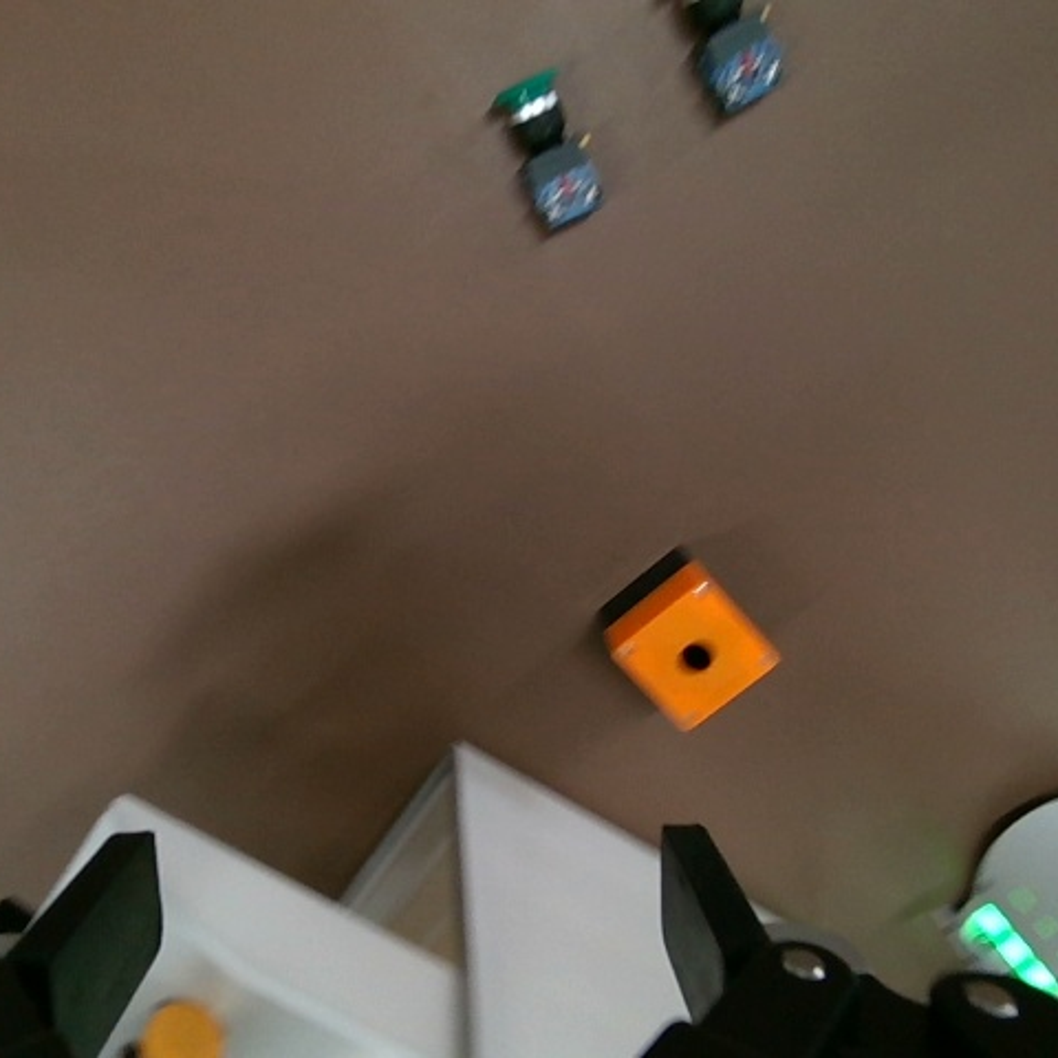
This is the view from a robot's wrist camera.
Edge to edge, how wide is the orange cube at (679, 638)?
0.099 meters

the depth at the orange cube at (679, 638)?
0.528 meters

